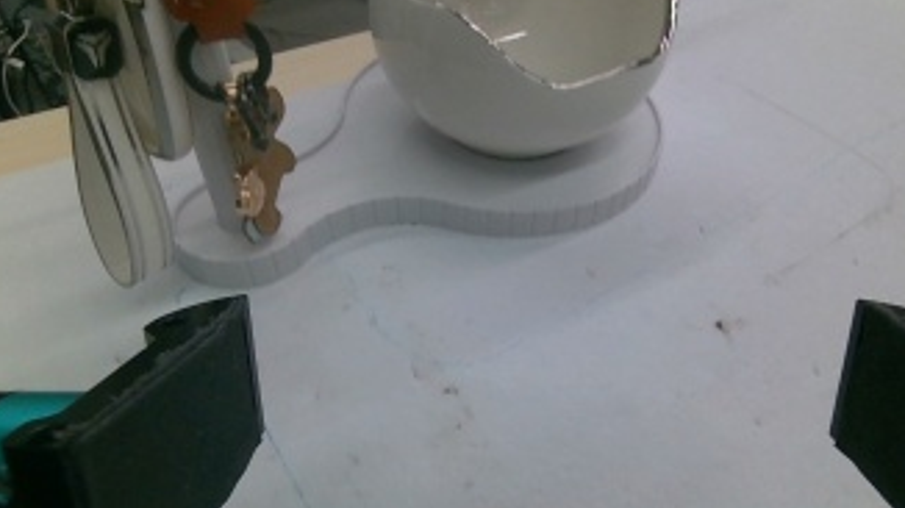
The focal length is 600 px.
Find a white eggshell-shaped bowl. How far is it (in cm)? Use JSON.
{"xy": [523, 40], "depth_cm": 30.9}
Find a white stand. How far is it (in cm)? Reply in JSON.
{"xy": [392, 176], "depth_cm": 27.3}
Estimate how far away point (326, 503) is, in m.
0.19
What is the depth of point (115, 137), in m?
0.18
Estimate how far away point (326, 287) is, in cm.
24.5
